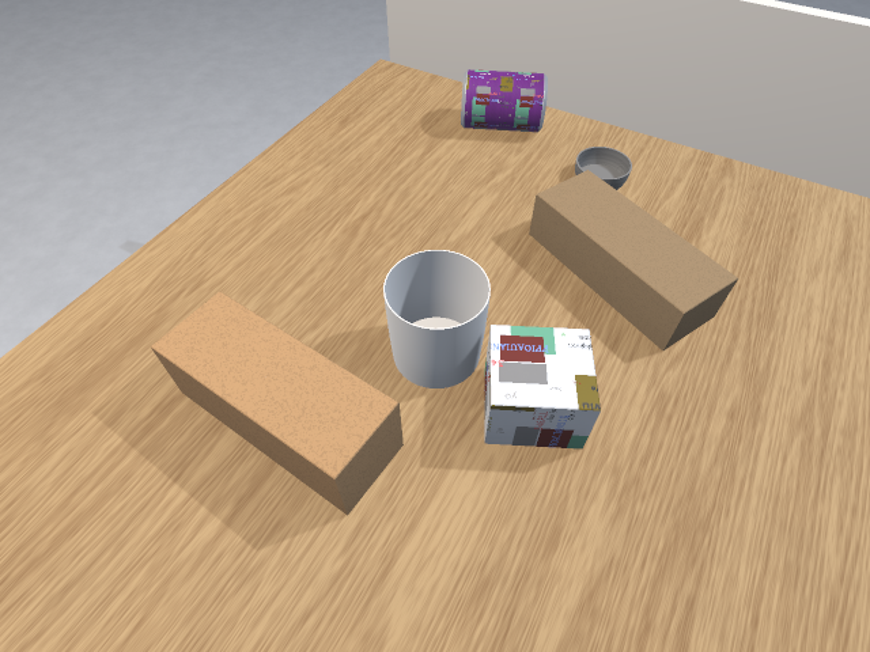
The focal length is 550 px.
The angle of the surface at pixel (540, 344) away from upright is 90°.
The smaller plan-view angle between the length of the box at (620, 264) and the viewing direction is 34°.
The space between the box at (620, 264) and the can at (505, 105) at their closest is 142 mm.
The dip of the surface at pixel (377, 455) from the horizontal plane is 90°.
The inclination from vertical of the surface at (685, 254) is 90°.
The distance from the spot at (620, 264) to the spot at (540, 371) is 162 mm.
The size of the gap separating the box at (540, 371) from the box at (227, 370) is 70 mm.
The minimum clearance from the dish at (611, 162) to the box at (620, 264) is 37 mm.
